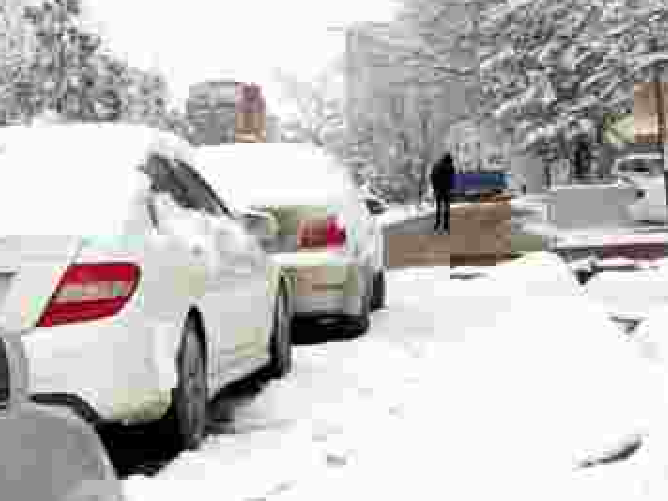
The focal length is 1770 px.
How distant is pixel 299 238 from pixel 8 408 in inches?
457

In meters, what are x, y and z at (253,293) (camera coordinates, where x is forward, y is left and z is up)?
(11.01, 0.49, -0.27)

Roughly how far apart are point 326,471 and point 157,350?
0.95 metres

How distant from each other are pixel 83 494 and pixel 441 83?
190 ft

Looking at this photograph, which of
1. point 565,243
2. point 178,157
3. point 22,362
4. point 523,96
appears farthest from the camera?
point 523,96

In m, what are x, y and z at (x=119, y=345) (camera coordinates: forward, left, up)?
(7.91, 0.94, -0.42)

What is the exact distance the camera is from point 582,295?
17.7 metres

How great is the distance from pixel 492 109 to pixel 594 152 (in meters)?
3.70

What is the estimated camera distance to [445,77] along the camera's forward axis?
59.3 m

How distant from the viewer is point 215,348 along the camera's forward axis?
9.69m

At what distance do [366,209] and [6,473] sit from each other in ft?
45.7

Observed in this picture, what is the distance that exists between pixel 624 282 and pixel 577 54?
2986 millimetres

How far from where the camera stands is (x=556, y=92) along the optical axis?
54.8m

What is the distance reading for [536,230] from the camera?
4015cm

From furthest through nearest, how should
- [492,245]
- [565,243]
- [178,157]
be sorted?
[492,245] → [565,243] → [178,157]

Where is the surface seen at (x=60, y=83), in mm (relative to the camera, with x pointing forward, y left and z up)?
(66607, 9911, 6053)

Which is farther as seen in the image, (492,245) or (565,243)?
(492,245)

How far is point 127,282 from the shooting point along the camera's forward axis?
7983mm

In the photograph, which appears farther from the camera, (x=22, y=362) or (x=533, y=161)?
(x=533, y=161)

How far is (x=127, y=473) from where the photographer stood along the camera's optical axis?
8.52 metres

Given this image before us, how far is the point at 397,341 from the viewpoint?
1490 centimetres

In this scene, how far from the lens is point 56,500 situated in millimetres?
3250

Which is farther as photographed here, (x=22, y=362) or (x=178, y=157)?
(x=178, y=157)
